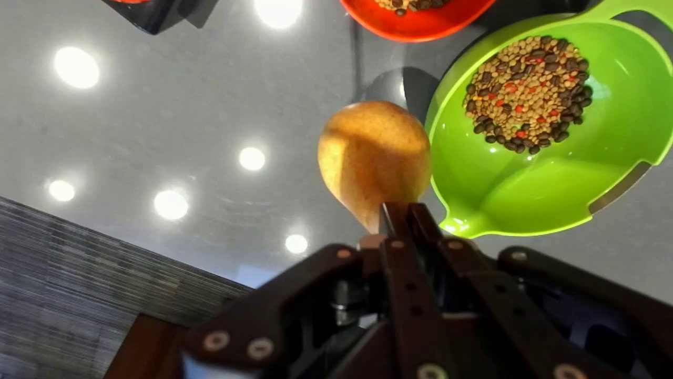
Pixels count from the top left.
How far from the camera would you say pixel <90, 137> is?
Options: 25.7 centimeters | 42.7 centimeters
42.7 centimeters
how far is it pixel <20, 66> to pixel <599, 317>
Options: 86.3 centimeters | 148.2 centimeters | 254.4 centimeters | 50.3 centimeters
50.3 centimeters
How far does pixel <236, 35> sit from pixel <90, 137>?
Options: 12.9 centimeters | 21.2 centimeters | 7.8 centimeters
21.2 centimeters
